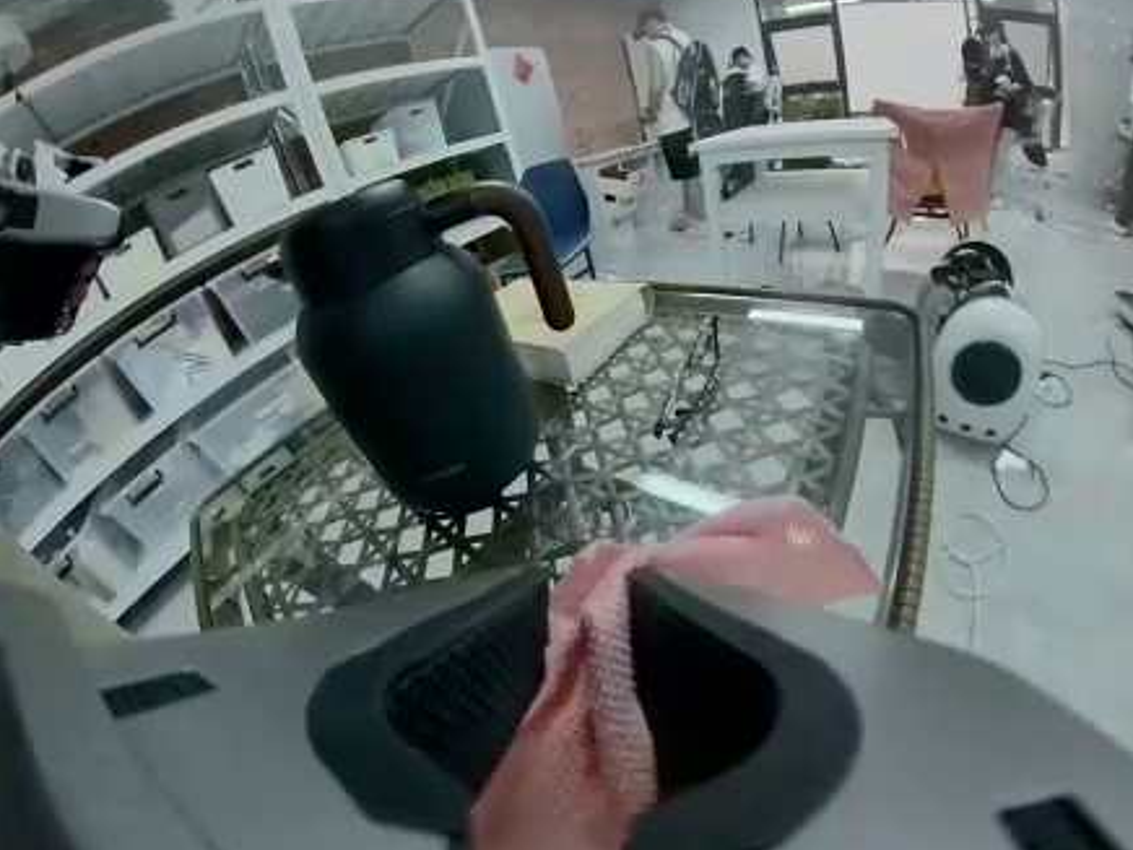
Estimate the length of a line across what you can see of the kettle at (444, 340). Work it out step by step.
Actual size ~ 17.0 cm
Edges: (316, 383), (570, 298)
Size in the image = sqrt((570 - 316)**2 + (383 - 298)**2) = 268 px
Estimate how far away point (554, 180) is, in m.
1.777
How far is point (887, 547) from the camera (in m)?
0.180
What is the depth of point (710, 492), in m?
0.252
